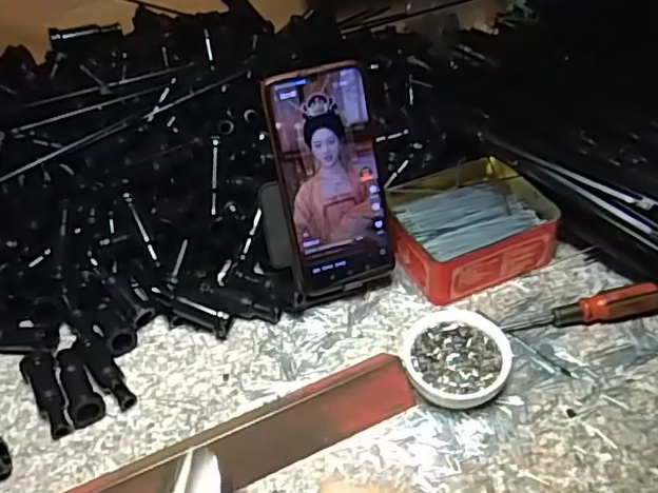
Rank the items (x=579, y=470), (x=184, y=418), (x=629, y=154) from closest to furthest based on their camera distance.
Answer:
(x=579, y=470) < (x=184, y=418) < (x=629, y=154)

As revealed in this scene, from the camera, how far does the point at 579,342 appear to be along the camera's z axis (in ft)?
1.582

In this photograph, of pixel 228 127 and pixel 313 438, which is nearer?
pixel 313 438

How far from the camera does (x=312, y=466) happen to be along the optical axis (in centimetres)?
42.3

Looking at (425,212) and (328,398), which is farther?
(425,212)

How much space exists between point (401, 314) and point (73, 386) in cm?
24.9

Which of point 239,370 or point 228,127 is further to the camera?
point 228,127

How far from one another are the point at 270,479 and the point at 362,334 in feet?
0.438

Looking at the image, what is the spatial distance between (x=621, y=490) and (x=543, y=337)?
12.2 centimetres

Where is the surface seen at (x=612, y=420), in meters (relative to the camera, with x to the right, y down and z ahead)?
(0.189, 0.116, 0.433)

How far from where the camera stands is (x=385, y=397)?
446mm

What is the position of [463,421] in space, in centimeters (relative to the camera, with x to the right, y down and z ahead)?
(9.1, 11.8, 43.8)

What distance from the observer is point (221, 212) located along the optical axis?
541 millimetres

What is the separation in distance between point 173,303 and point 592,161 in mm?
347

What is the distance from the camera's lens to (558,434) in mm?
428

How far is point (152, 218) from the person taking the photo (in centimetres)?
52.6

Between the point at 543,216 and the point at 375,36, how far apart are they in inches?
12.36

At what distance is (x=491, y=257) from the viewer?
506 mm

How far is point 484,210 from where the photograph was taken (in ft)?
1.831

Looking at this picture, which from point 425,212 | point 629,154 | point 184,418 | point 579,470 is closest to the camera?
point 579,470

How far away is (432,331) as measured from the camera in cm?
47.4

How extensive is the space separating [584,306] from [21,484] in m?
0.413

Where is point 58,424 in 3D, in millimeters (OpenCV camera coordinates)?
(-186, 122, 447)
